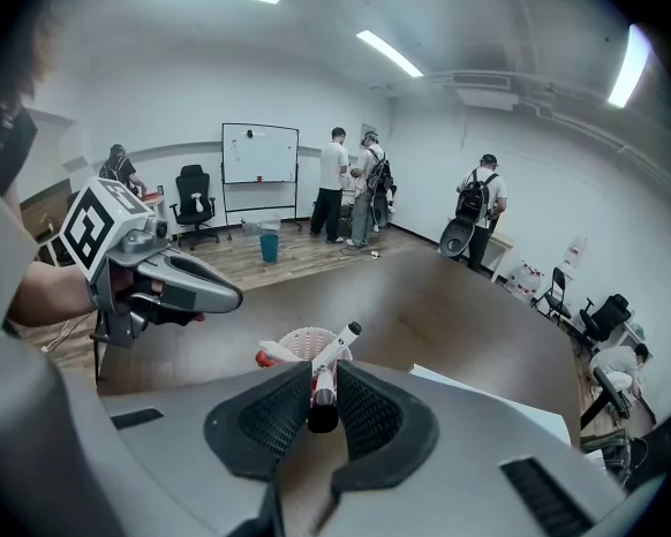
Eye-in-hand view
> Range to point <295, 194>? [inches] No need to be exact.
Measured from the camera, point <295, 194> is 119 inches away.
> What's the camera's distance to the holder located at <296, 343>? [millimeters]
The range from the camera to the holder located at <296, 343> is 202 millimeters.
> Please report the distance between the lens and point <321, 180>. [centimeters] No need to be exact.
Point <321, 180> sits 247 centimeters from the camera.
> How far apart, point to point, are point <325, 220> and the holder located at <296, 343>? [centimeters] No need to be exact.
The 3D distance between point <325, 220> and the holder located at <296, 343> comes to 292 centimeters.
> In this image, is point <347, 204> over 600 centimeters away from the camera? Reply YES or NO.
NO
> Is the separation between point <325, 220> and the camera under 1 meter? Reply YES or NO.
NO
